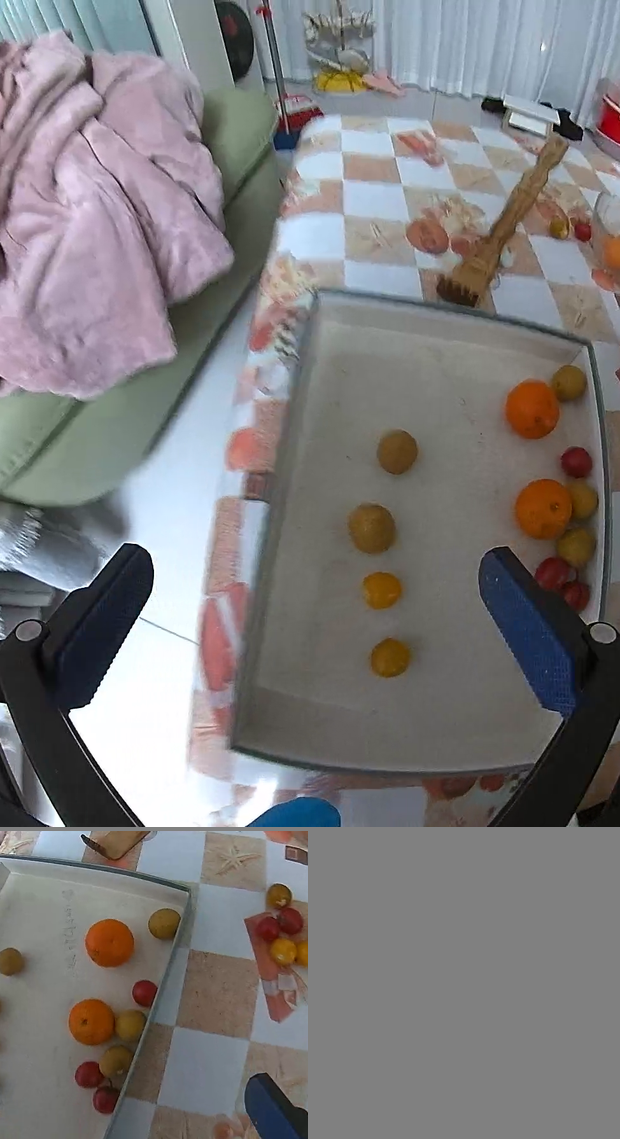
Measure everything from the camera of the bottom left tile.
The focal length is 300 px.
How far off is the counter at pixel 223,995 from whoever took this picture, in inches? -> Roughly 9.4 inches from the viewpoint.
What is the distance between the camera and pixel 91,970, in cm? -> Approximately 25.2 centimeters.
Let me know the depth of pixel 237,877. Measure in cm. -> 25.8 centimeters or so.
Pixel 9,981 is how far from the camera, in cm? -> The camera is 25.9 centimeters from pixel 9,981.
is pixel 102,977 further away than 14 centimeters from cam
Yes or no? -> Yes.
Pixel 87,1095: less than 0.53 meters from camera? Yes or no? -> Yes.
